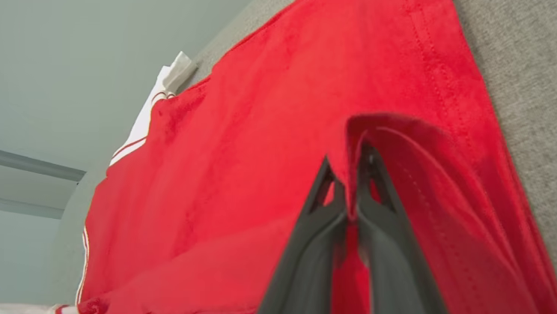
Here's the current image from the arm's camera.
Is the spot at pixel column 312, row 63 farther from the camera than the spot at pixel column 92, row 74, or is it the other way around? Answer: The spot at pixel column 92, row 74
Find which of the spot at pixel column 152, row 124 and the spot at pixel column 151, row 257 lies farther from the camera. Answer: The spot at pixel column 152, row 124
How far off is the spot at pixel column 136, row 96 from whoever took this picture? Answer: 31.8 inches
